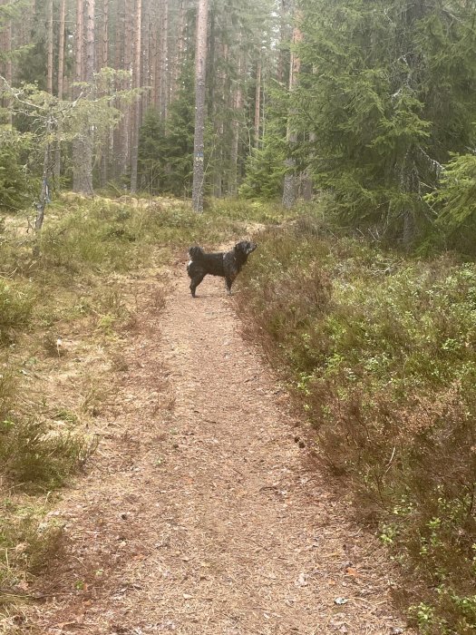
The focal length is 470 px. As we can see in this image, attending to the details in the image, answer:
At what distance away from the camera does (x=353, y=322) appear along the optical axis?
638 centimetres

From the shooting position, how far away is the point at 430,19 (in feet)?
31.2

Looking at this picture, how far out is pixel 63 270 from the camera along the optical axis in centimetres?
1006

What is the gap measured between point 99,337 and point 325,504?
16.4ft

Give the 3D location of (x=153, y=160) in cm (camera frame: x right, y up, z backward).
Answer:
(-506, 944, -2839)

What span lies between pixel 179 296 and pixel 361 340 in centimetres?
559

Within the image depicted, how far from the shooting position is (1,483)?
3893mm

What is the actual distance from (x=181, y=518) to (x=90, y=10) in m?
22.7

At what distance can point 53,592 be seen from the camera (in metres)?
3.04

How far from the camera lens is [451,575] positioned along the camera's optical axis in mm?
2879

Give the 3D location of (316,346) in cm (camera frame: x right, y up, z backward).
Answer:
(107, -40, -643)

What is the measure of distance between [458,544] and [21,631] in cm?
269

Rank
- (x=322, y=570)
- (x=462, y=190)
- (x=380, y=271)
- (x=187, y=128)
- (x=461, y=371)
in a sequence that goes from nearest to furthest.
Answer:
(x=322, y=570) → (x=461, y=371) → (x=462, y=190) → (x=380, y=271) → (x=187, y=128)

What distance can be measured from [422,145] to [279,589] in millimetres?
9919

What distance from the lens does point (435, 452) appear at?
370 cm

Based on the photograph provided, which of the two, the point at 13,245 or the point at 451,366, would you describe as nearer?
the point at 451,366

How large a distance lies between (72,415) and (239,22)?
102 ft

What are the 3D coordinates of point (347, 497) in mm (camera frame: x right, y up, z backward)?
(942, -1545, -4059)

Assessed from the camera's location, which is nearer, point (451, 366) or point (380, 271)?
point (451, 366)

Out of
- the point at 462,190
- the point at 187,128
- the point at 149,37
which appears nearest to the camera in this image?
the point at 462,190

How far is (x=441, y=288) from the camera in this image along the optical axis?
654 centimetres

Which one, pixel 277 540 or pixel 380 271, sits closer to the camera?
pixel 277 540

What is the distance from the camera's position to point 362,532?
3.78 m
